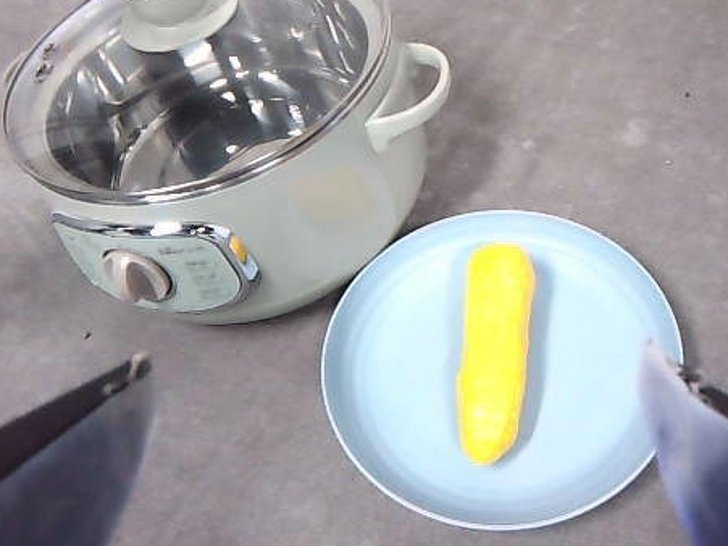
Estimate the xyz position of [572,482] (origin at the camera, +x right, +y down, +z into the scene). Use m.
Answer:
(0.106, 0.106, 0.372)

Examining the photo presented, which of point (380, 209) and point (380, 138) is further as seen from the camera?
point (380, 209)

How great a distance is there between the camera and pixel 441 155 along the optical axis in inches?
21.11

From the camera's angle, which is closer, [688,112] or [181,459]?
[181,459]

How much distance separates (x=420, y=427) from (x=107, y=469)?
308 millimetres

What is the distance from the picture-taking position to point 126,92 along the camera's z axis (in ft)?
1.654

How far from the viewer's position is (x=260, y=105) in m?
0.540

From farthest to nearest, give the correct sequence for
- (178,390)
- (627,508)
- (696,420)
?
(178,390), (627,508), (696,420)

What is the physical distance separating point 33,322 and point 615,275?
1.295 ft

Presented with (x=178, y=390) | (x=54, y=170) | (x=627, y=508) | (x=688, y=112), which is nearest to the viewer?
(x=627, y=508)

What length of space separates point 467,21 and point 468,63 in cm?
5.7

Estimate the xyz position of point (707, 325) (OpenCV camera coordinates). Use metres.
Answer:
(0.197, 0.030, 0.410)

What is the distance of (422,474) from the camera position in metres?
0.393

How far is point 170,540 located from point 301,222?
0.611ft

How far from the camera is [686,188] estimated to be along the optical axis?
46.8 centimetres

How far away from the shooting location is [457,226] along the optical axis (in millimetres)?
465

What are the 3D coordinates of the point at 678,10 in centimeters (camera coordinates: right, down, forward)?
(25.5, -21.3, 56.9)

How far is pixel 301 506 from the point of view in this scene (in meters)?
0.405

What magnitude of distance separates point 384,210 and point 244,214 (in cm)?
9.6

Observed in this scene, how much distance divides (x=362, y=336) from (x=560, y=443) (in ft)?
0.430

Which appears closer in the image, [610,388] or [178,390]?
[610,388]

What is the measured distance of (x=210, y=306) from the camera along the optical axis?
1.402 feet

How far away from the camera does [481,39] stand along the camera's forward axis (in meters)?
0.604
